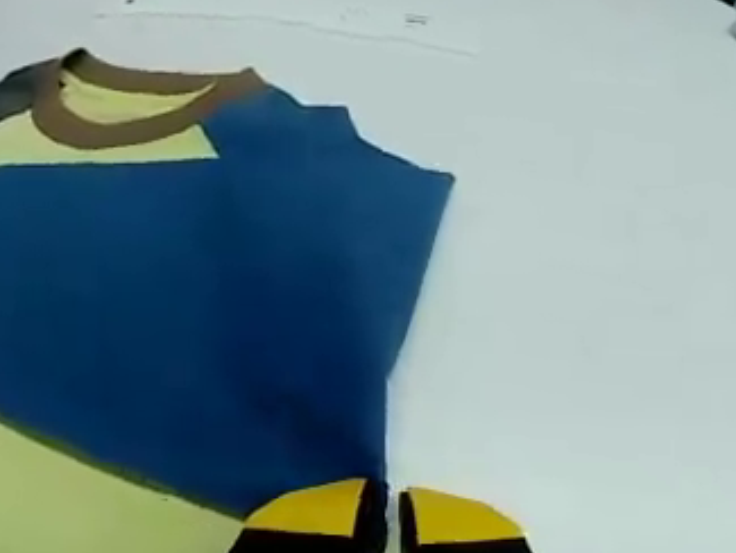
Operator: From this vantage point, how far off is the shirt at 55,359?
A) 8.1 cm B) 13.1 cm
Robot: B
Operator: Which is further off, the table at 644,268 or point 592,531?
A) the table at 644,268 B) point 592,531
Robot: A
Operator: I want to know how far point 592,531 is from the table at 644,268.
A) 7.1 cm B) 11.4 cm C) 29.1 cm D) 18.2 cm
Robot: B
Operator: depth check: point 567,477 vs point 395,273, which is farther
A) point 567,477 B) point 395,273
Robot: B
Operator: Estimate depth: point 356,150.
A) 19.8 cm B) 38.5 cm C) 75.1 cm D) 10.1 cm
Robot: A
